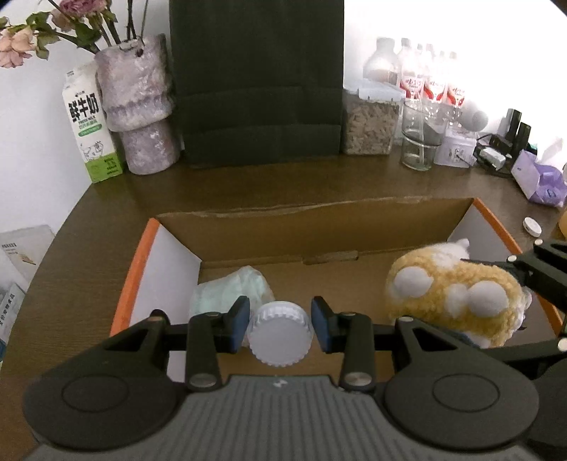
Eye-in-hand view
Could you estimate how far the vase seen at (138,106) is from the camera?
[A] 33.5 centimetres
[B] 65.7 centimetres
A

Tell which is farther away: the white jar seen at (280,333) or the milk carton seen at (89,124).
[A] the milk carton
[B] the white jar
A

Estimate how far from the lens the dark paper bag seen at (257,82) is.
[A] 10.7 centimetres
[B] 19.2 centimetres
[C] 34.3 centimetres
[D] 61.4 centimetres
C

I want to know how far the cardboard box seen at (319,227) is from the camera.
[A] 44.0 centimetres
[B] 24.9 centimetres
B

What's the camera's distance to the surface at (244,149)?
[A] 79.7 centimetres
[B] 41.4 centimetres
B

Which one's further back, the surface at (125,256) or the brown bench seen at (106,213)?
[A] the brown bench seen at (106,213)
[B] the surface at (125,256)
A

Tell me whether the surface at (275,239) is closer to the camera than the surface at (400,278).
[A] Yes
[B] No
B

